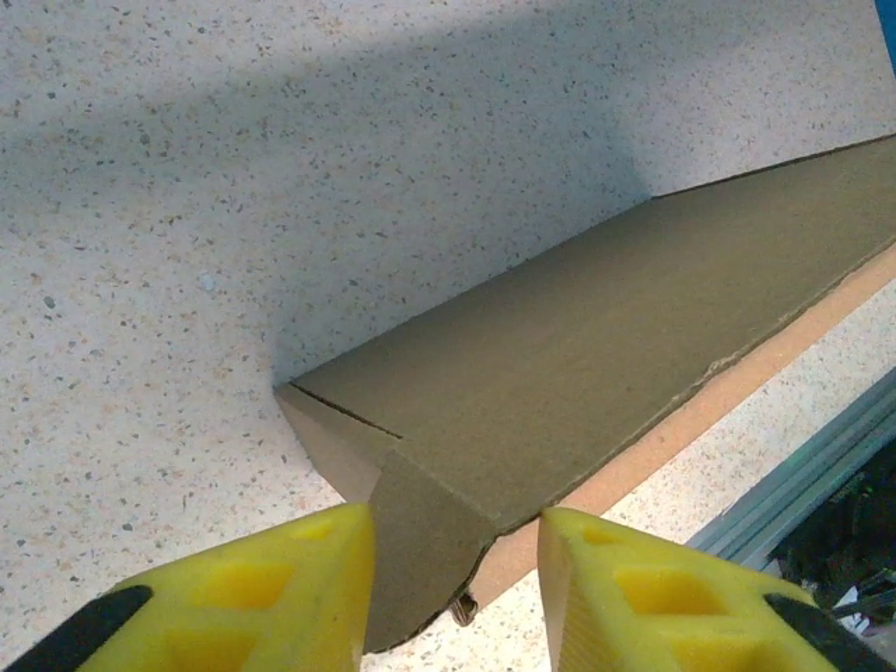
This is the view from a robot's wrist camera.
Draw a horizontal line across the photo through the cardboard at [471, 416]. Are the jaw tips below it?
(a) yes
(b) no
(a)
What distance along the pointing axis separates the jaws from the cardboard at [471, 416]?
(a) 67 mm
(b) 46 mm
(b)
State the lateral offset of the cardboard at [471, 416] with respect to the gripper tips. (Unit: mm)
right 4 mm
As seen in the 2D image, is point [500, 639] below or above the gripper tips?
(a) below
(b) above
(a)
